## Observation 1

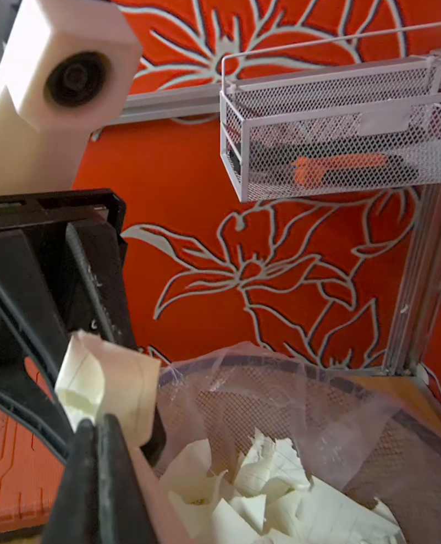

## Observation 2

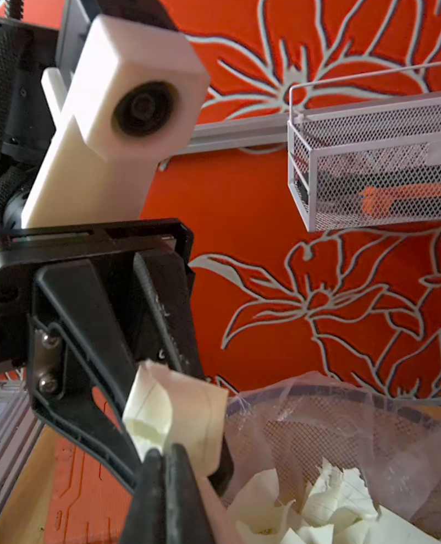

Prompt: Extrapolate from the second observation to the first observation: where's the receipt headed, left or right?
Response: left

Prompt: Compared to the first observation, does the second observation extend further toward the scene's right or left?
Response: left

